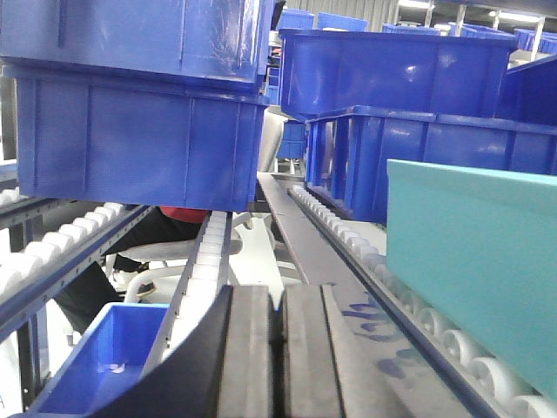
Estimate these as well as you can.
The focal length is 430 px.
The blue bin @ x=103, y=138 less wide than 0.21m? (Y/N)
Y
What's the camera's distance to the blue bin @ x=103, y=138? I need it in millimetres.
582
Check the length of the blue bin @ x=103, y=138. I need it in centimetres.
31.6
